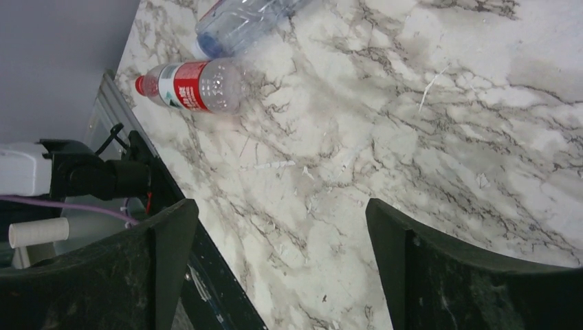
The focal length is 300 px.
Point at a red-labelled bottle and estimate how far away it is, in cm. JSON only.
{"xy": [195, 86], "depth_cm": 33.0}
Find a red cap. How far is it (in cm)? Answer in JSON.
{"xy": [140, 78], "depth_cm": 44.2}
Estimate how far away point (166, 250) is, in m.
0.113
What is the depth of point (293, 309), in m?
0.325
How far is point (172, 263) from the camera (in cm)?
11.8
